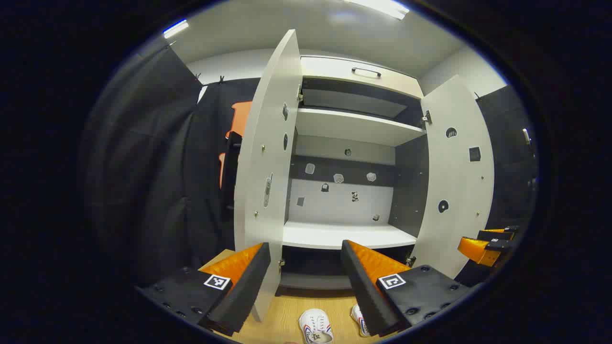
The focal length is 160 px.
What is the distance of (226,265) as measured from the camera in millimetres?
89

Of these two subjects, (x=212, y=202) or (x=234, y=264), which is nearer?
(x=234, y=264)

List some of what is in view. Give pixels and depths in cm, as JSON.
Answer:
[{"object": "shoe cabinet", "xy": [349, 123], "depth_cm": 48.8}, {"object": "handle", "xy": [366, 71], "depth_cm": 45.5}]

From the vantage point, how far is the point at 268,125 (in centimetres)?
19.2

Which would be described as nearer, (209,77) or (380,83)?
(380,83)

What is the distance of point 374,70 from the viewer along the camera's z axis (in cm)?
45.5

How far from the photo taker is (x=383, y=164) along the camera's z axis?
0.612m

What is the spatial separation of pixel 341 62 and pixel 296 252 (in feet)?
3.025

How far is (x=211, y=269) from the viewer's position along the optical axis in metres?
0.076

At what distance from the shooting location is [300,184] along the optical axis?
0.596 m

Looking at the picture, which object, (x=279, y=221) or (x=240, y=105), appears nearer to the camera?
(x=279, y=221)

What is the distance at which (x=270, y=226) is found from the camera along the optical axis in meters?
0.248

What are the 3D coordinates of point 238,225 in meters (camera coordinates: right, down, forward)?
(-0.072, 0.062, 0.144)

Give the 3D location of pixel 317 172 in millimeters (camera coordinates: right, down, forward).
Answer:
(47, -6, 605)

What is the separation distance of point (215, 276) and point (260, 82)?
0.227m

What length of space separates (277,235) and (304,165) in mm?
362

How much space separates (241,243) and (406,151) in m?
0.643

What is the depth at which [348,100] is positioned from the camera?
0.578m
